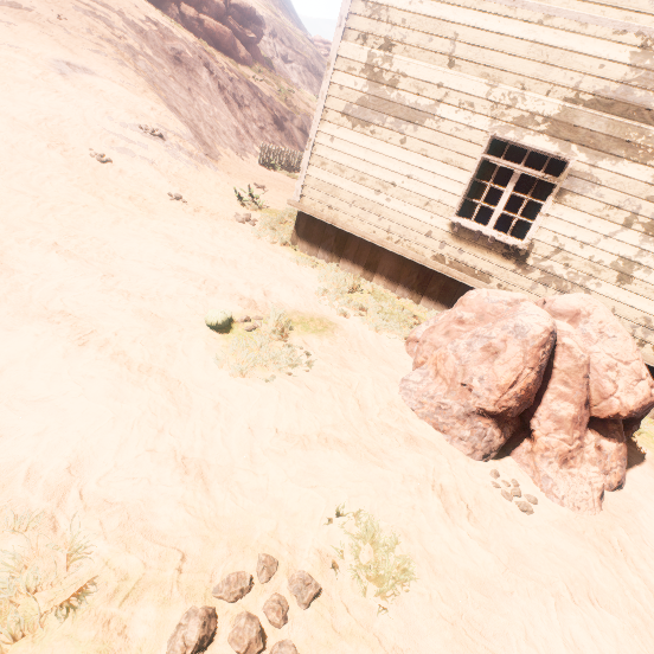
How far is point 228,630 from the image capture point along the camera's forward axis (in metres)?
2.17

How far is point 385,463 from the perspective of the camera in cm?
379

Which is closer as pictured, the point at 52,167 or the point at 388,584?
the point at 388,584

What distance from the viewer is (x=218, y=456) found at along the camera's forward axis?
325cm

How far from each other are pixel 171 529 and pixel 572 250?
7.03m

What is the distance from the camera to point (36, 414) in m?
3.09

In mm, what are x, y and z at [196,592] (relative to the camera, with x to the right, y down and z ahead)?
(-811, 1653, 2302)

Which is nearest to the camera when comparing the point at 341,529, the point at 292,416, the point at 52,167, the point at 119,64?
the point at 341,529

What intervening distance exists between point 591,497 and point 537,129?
5484mm

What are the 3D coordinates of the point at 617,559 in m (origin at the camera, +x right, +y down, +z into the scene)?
(2.82, 2.26, 3.59)

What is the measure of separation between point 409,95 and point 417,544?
710cm

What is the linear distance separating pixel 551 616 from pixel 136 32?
22.1 metres

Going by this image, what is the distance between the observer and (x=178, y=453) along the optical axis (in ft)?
10.4

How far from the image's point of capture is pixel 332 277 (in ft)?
25.1

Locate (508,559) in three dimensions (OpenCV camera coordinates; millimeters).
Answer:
(1578, 2021, 3215)

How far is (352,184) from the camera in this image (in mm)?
7824

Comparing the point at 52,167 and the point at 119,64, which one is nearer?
the point at 52,167

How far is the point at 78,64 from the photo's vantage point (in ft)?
39.3

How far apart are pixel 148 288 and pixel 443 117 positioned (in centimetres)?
569

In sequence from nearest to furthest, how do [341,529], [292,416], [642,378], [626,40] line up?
[341,529], [292,416], [642,378], [626,40]

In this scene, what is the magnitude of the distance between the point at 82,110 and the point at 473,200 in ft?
33.6

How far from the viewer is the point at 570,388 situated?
433cm

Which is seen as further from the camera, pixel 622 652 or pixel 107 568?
pixel 622 652
